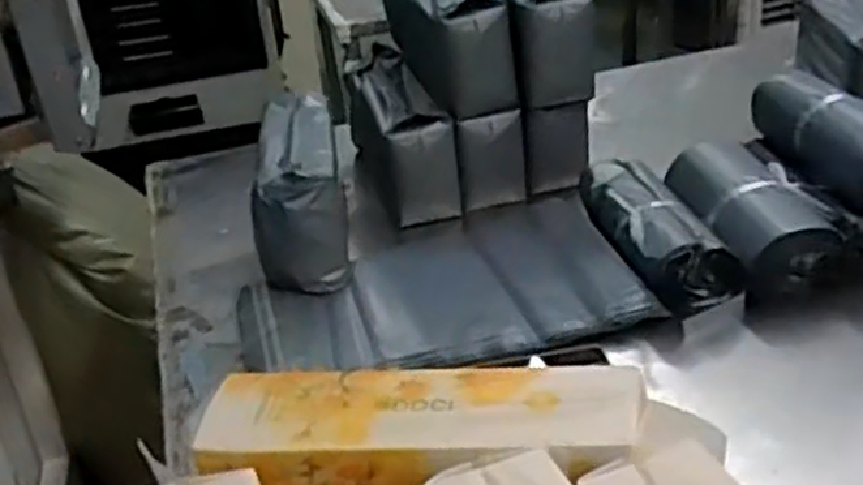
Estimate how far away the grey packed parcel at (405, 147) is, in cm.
130.6
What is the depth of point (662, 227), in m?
0.991
